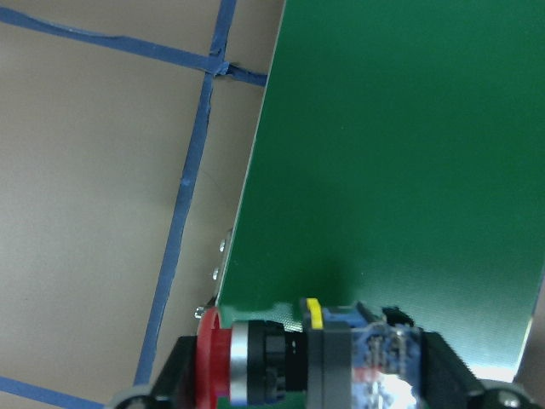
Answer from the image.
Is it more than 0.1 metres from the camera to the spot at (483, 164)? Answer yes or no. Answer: yes
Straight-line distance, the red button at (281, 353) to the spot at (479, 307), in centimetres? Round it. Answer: 11 centimetres
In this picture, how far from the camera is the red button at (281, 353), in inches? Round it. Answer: 5 inches
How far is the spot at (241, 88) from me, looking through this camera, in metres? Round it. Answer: 0.26 metres
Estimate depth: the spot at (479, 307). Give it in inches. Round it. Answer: 7 inches
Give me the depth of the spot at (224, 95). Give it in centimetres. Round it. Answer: 26 centimetres
